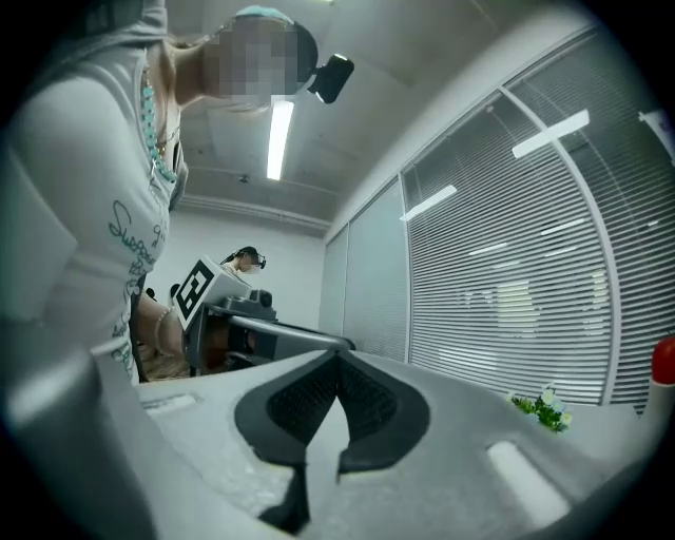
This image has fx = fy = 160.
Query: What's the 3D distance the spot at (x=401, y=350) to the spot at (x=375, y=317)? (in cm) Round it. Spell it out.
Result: Forty-two centimetres.
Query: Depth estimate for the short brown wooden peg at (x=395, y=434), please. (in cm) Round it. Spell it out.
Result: Short brown wooden peg not visible.
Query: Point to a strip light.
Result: (x=281, y=137)
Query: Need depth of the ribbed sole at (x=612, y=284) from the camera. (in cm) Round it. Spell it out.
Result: Not visible.
